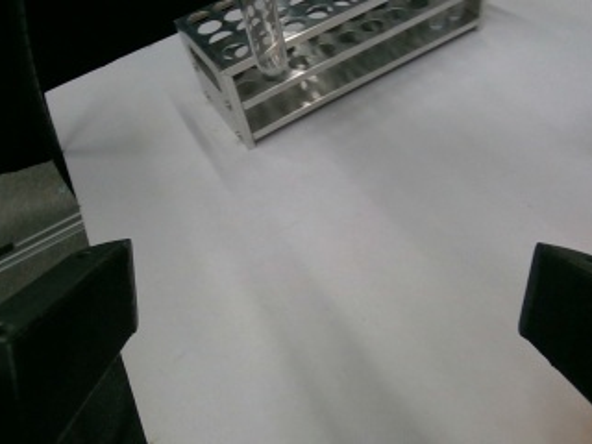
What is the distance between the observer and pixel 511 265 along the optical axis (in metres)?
0.227

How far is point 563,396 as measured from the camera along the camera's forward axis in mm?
185

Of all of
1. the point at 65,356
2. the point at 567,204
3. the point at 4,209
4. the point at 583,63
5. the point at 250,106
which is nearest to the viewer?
the point at 65,356

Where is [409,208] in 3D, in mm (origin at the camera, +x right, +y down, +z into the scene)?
(74, -9, 263)

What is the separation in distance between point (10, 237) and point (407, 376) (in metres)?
1.441

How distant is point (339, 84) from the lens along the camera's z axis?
33.2 centimetres

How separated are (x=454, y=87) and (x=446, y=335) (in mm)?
210

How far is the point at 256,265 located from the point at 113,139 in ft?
0.676

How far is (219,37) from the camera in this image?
0.963 ft

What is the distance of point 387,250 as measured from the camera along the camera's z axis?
0.812 feet

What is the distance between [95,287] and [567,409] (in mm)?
205

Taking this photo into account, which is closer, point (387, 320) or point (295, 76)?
point (387, 320)

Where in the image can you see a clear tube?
(265, 37)

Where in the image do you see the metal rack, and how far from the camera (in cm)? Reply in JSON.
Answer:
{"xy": [328, 56], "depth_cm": 30.9}

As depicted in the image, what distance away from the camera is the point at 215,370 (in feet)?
0.725

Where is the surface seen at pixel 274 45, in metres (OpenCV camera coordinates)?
(-0.015, -0.122, 0.277)

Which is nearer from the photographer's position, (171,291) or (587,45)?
(171,291)

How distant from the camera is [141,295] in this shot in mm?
260

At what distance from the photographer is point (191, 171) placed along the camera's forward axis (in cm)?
32.3
